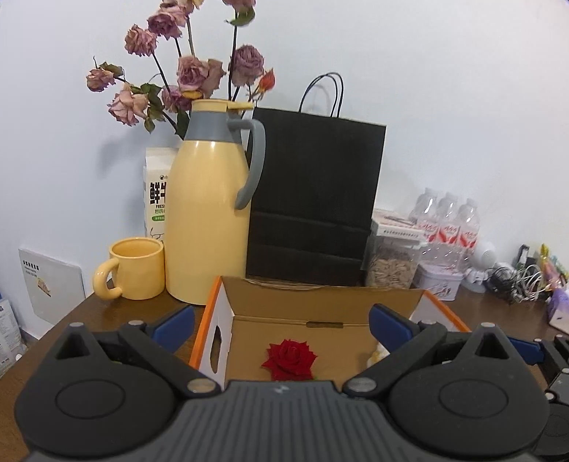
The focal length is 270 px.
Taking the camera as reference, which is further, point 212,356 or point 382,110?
point 382,110

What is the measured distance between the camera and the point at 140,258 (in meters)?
0.38

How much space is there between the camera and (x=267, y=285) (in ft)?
1.23

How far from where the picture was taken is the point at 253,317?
39.0 cm

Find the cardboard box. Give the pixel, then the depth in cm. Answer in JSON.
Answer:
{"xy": [320, 299], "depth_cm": 38.8}

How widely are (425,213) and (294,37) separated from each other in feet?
1.68

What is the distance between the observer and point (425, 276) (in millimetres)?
518

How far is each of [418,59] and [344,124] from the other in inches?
12.16

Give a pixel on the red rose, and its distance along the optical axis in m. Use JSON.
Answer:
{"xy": [290, 358], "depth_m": 0.284}

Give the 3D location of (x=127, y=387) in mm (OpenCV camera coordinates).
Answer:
(-38, 38, 51)

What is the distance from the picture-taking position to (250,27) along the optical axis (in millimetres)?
514

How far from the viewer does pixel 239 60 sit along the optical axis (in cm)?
37.5

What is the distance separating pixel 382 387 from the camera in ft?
0.19

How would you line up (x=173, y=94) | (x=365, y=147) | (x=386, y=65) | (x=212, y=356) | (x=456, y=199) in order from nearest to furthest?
(x=212, y=356), (x=173, y=94), (x=365, y=147), (x=386, y=65), (x=456, y=199)

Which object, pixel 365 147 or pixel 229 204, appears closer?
pixel 229 204

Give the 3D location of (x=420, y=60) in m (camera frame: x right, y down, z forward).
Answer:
(0.328, -0.415, 0.509)

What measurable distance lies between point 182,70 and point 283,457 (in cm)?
46.5

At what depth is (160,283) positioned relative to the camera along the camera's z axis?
413mm

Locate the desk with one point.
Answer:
[36,367]

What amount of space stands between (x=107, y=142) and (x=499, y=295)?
114.7 cm
